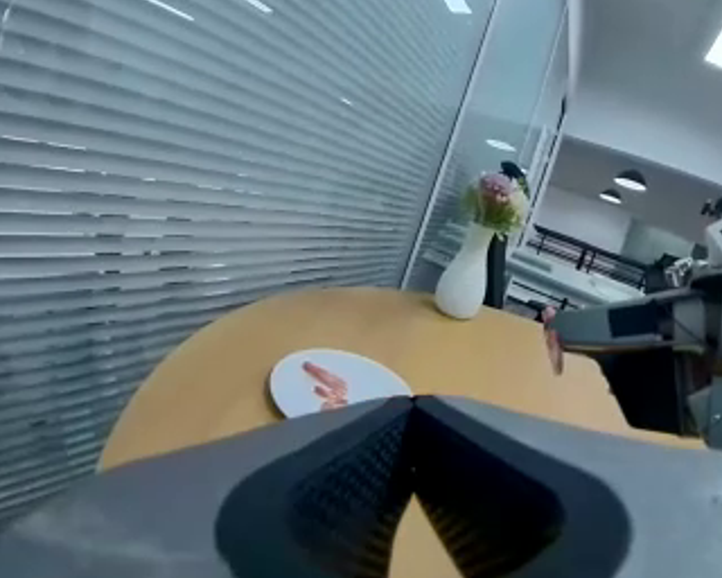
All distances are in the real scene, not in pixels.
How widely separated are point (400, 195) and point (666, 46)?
145.92 inches

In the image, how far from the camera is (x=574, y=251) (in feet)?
12.081

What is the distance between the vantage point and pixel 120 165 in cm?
32.0

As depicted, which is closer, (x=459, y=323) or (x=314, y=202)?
(x=314, y=202)

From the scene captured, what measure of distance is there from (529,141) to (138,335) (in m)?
2.154

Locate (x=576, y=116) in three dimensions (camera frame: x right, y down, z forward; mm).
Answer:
(2398, -1860, 2998)

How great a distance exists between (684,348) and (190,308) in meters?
0.555

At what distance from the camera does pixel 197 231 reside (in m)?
0.439

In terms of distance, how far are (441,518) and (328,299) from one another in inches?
20.49

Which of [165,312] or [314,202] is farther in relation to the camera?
[314,202]

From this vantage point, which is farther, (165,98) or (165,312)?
(165,312)

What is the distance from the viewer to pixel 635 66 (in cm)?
249.6

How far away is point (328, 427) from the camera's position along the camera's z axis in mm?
95

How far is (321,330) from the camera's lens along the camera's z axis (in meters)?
0.503

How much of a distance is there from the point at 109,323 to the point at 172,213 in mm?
164

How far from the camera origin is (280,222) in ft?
1.812

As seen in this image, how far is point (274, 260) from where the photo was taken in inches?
22.97

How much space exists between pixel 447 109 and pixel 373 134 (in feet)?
1.097

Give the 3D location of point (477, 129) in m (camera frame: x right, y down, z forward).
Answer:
(0.391, -0.532, 1.017)

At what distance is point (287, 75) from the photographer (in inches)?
16.46

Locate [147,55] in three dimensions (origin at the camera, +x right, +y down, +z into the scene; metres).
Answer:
(-0.233, -0.231, 0.277)

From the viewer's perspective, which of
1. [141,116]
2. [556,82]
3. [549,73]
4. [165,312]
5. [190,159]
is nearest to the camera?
[141,116]

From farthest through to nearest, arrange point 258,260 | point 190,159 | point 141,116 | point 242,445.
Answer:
point 258,260, point 190,159, point 141,116, point 242,445
